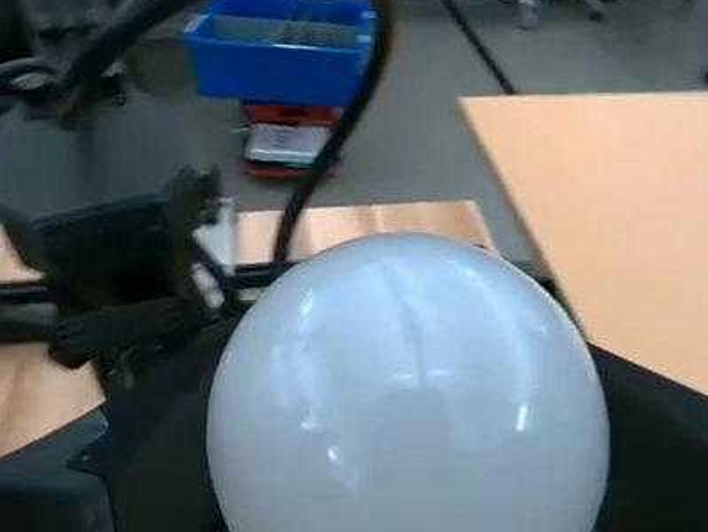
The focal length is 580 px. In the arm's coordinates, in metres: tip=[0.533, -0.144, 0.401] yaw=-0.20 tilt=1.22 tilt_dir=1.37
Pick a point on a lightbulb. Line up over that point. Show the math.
Lightbulb: at (405, 402)
Going straight down, the gripper lands at: (399, 357)
Error right in the picture: about -0.003 m
Error up in the picture: about -0.026 m
Picture right, in the arm's axes = (cos(yaw), sin(yaw)) = (cos(-0.20), sin(-0.20)) = (0.980, -0.199)
Picture up, in the arm's axes = (-sin(yaw), cos(yaw)) = (0.199, 0.980)
Move = error right * picture right + error up * picture up = -0.003 * (0.980, -0.199) + (-0.026) * (0.199, 0.980) = (-0.008, -0.025) m
Target = tip + move = (0.533, -0.144) + (-0.008, -0.025) = (0.525, -0.169) m
Distance to move = sqrt((-0.008)^2 + (-0.025)^2) = 0.026 m
Lined up before moving (within 0.02 m)? 0.026 >= 0.02, so no
